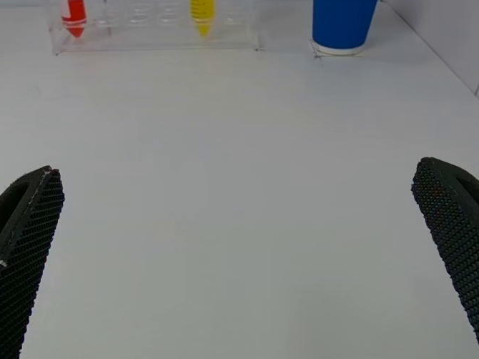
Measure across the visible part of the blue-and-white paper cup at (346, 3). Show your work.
True size ≈ 6.3 cm
Edge pixels: (314, 3), (376, 4)
Size in the image = √((376 - 314)² + (4 - 3)²) = 62 px
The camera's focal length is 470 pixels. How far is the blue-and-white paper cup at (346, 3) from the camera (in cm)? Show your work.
Distance = focal length · true size / size in the image = 470 · 6.3 / 62 = 47.8 cm
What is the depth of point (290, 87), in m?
0.46
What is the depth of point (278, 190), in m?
0.34
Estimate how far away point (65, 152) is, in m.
0.38
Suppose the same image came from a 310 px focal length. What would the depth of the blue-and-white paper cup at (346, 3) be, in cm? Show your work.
Distance = focal length · true size / size in the image = 310 · 6.3 / 62 = 31.5 cm
